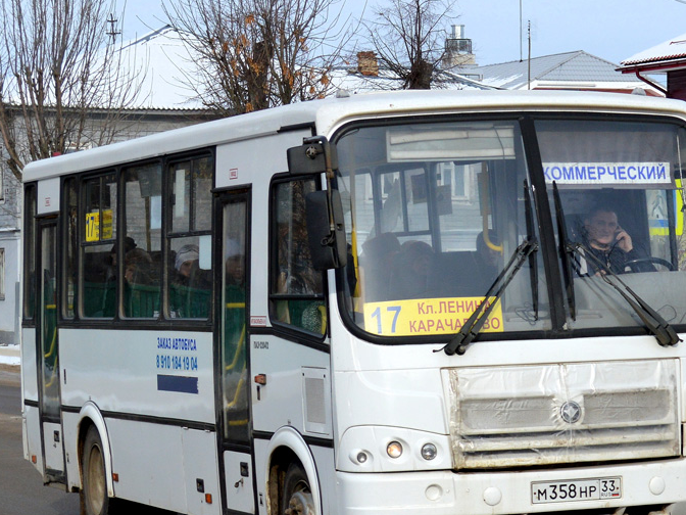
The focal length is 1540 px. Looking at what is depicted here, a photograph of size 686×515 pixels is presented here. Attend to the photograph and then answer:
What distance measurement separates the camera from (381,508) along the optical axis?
23.5ft

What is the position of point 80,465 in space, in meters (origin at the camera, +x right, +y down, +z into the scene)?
(-1.91, 1.51, 11.21)

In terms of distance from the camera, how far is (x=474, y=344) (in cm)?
738

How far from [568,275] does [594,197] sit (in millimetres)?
457

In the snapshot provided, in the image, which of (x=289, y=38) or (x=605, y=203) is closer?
(x=605, y=203)

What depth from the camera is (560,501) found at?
23.9 ft

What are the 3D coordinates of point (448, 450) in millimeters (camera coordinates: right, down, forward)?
(500, 912, 7255)

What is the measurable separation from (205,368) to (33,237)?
3.74 meters

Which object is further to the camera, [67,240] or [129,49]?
[129,49]

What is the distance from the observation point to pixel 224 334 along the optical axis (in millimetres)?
8840

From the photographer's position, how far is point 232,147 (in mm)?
8778

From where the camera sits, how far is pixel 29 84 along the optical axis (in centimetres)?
3940

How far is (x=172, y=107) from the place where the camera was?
52491mm

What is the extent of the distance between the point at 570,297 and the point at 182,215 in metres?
2.89

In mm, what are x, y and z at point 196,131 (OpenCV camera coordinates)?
(-879, -757, 9273)

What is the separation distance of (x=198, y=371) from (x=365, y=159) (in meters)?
2.15

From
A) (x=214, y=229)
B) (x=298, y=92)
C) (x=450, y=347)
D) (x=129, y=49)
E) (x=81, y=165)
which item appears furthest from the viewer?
(x=129, y=49)

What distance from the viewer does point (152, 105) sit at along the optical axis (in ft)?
176

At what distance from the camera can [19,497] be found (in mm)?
13186

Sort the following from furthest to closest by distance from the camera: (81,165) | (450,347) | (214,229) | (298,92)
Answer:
(298,92) → (81,165) → (214,229) → (450,347)

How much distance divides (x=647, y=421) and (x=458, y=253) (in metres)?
1.24

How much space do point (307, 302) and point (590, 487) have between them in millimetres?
1676

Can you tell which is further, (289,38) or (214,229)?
(289,38)
